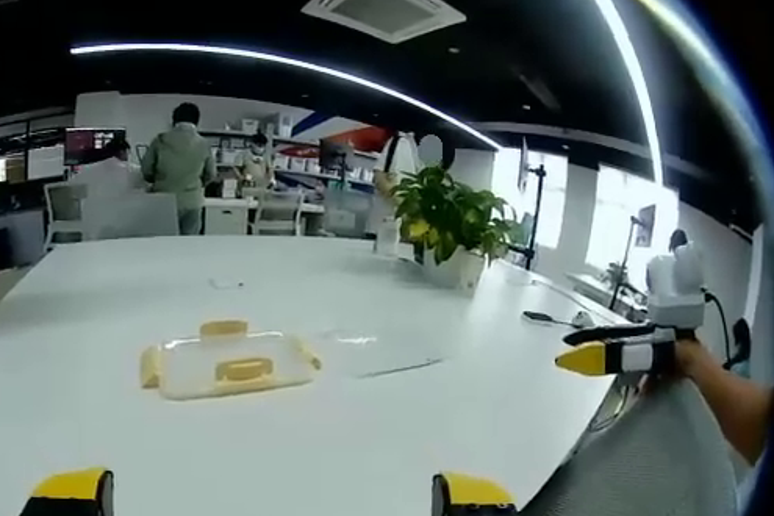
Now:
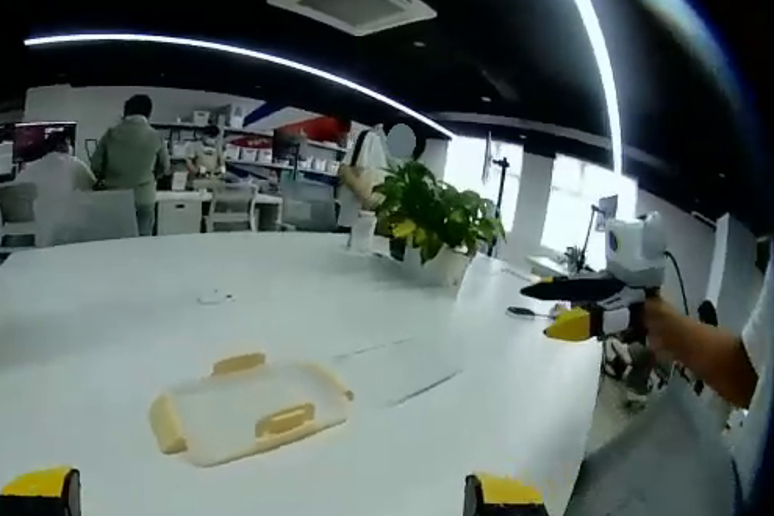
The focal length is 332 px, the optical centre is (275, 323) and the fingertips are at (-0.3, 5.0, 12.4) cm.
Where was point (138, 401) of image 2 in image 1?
[135, 353]
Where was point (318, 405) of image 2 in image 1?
[276, 362]
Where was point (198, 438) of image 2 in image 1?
[169, 378]
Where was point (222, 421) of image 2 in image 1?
[193, 368]
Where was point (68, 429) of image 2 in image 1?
[74, 374]
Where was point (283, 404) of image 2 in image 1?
[243, 356]
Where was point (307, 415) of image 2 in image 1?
[264, 368]
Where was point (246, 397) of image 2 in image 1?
[220, 352]
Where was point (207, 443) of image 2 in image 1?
[175, 381]
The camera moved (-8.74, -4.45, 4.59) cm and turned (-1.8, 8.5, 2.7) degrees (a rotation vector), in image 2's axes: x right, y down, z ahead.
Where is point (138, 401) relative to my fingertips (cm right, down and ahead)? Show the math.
Same point in image 1: (135, 353)
Lens distortion: small
Corrected for the turn = (135, 353) rotated by (1.8, -8.5, -2.7) degrees = (75, 353)
Disparity in x = 75 - 138 = -63 px
Pixels from centre = 75 - 275 = -200 px
Depth = (focal length · move right - pixels from centre · move ahead) / disparity = (332 · (-8.74) - (-200) · 4.59) / (-63) = (-2901.68 - (-918)) / (-63) = -1983.68 / (-63) = 31.5 cm
Right of the camera ≈ -14.1 cm
Down from the camera ≈ 8.0 cm
From the fingertips = (right, down, depth) - fingertips = (-14.1, 8.0, 31.5) - (-0.3, 5.0, 12.4) = (-13.8, 3.0, 19.1) cm
Between the fingers? no
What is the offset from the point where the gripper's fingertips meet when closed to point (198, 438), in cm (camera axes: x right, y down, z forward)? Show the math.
Same point in image 1: (169, 378)
Lens distortion: small
Corrected for the turn = (169, 378) rotated by (1.8, -8.5, -2.7) degrees = (115, 377)
Disparity in x = 115 - 198 = -83 px
Pixels from centre = 115 - 275 = -160 px
Depth = (focal length · move right - pixels from centre · move ahead) / disparity = (332 · (-8.74) - (-160) · 4.59) / (-83) = (-2901.68 - (-734.4)) / (-83) = -2167.28 / (-83) = 26.1 cm
Right of the camera ≈ -6.4 cm
Down from the camera ≈ 9.7 cm
From the fingertips = (right, down, depth) - fingertips = (-6.4, 9.7, 26.1) - (-0.3, 5.0, 12.4) = (-6.1, 4.7, 13.7) cm
Between the fingers? no
